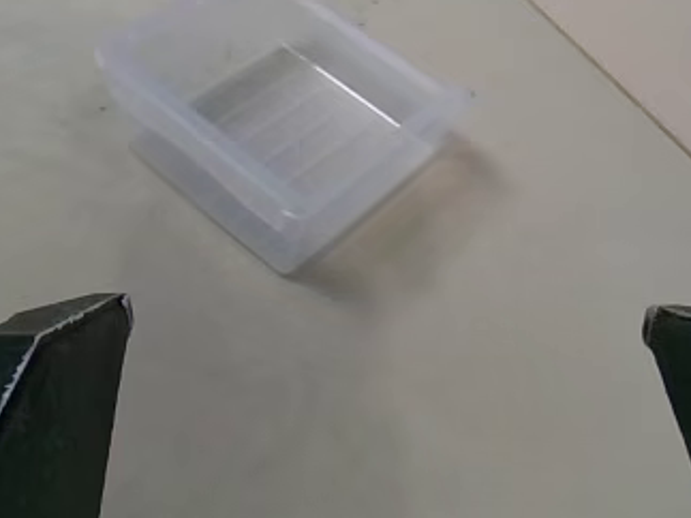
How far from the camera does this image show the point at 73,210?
291mm

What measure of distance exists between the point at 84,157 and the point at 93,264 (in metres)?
0.05

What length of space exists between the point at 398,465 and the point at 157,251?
108mm

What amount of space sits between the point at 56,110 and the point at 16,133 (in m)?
0.02

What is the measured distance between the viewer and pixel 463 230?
31.7 centimetres

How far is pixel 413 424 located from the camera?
0.861 feet

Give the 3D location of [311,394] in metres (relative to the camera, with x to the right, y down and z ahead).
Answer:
(-0.011, 0.042, 0.265)

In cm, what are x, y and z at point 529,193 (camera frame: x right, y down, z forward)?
(7.3, -2.6, 33.6)

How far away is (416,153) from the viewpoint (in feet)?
1.09

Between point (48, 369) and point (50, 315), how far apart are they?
1.3 centimetres

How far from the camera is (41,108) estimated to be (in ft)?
1.04

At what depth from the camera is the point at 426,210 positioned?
1.046ft

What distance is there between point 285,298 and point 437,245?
0.06 m

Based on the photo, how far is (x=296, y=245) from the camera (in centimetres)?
29.4

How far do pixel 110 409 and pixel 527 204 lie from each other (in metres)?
0.26

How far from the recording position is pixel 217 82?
33.5 cm

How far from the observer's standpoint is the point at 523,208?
33.0 cm

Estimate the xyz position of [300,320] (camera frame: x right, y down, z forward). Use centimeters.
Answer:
(-1.5, 2.0, 28.1)
